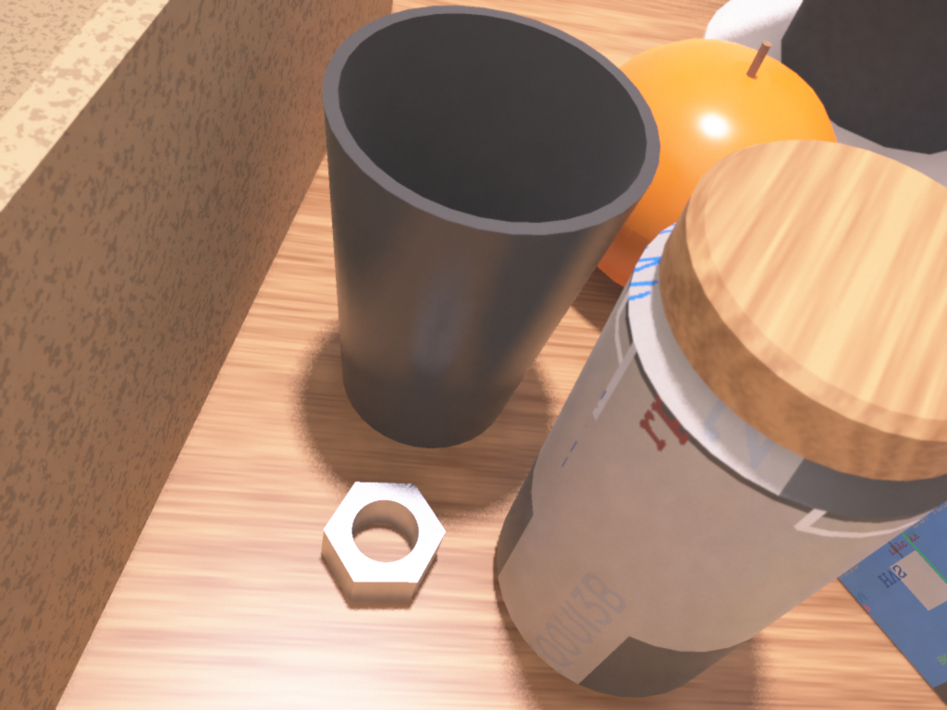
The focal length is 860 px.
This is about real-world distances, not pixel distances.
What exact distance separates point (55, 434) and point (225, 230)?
0.077 metres

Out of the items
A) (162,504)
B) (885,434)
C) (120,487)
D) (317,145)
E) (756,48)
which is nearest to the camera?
(885,434)

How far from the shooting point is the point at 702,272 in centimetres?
12.1

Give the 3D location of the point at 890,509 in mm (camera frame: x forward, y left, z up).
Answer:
(125, -61, -23)

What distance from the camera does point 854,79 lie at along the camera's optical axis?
297 millimetres

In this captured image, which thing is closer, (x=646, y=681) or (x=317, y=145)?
(x=646, y=681)

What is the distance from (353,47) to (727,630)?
0.139 meters

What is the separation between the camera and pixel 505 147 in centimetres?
21.9

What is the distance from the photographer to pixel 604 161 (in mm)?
198

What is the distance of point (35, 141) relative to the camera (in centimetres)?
11.8

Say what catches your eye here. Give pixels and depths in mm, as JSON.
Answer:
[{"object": "jar", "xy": [740, 419], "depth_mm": 125}]

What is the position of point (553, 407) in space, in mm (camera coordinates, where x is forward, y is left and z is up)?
(257, -24, -16)

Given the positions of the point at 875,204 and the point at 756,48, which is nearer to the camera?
the point at 875,204

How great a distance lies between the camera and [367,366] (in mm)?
215

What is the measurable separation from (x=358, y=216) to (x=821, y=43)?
0.697 ft

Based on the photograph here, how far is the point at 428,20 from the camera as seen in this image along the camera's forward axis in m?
0.191

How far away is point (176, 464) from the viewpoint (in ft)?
0.732

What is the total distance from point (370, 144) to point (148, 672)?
0.131 metres
